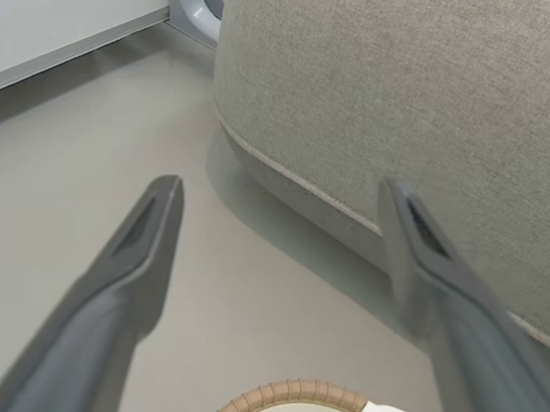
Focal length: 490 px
- the point at (451, 49) camera depth: 290mm.
- camera-to-point at (147, 33) distance: 722mm.
- the point at (258, 14) depth estimate: 361mm.
- measured distance the point at (72, 380) to the point at (451, 49): 288mm.
- closer: the point at (507, 217) or the point at (350, 363): The point at (507, 217).
- nearer of the point at (274, 190) and the point at (72, 380): The point at (72, 380).
